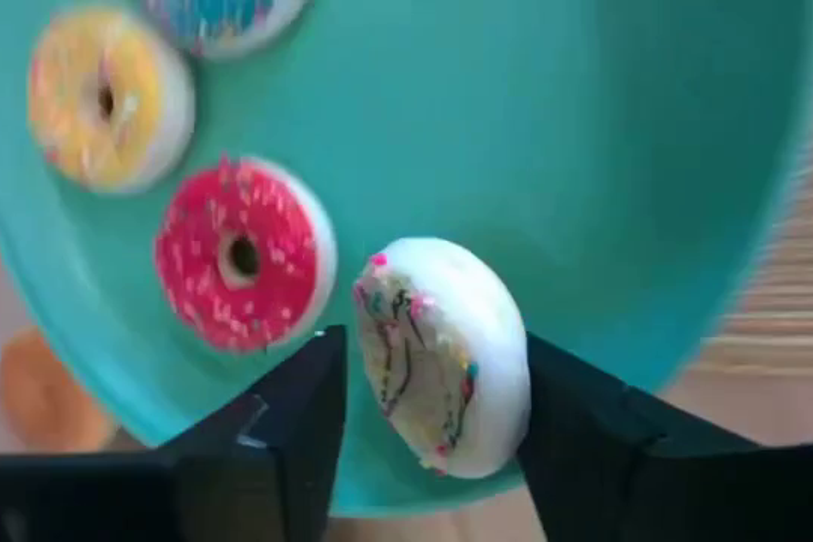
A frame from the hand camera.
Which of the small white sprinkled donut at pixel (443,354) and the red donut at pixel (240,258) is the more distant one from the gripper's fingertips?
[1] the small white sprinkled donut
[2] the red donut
2
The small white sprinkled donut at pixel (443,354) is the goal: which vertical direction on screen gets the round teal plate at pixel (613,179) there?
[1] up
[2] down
2
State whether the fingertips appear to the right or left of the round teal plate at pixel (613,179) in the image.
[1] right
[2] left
2
